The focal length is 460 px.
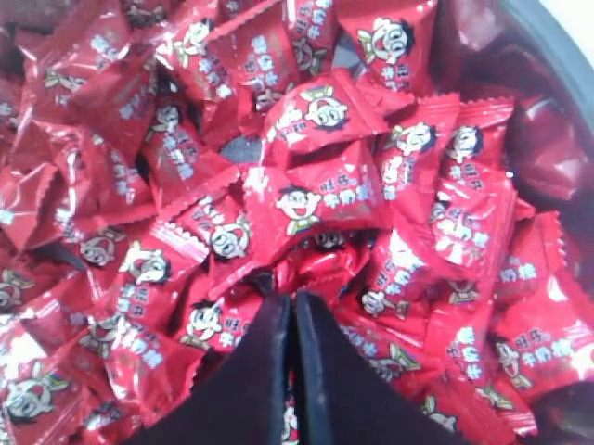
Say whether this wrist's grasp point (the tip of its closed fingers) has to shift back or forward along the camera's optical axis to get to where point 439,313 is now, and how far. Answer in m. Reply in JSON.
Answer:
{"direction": "forward", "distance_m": 0.019}

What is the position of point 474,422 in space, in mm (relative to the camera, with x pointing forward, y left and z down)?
(128, -50, 61)

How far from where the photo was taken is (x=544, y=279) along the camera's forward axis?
0.128m

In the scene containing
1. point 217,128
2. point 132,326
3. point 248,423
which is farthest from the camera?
point 217,128

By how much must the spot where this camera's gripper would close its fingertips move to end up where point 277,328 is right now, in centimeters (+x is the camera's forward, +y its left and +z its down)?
(-2.6, 0.3, -0.6)

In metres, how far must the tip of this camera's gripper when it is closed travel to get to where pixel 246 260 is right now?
0.024

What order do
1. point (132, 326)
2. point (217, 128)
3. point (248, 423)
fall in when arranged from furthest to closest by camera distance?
point (217, 128) → point (132, 326) → point (248, 423)

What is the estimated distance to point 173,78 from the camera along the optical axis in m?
0.151

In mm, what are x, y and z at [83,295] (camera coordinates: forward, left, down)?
(150, 69, 30)

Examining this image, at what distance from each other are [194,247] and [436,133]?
0.265 feet

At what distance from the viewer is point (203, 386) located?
75 mm

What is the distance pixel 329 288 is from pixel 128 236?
65 millimetres

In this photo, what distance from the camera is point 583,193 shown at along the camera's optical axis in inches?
5.00

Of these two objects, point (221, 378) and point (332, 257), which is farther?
point (332, 257)

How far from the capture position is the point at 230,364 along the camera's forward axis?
81 mm

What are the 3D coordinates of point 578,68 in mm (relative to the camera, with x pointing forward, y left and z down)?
(122, -75, -36)

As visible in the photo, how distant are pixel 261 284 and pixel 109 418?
0.057 meters

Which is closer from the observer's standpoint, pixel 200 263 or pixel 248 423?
pixel 248 423

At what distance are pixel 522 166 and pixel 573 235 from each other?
2.5 cm

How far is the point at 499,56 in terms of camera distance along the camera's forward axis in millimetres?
134

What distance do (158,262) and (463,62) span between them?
0.112 metres

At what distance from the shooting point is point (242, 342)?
0.089 meters

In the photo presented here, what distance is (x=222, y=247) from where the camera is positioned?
5.25 inches

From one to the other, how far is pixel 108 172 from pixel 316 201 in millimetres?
64

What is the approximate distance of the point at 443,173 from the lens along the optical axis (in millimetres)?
143

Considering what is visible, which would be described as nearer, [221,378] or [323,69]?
[221,378]

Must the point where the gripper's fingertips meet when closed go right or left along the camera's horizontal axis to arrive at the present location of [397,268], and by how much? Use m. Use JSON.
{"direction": "right", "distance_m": 0.030}
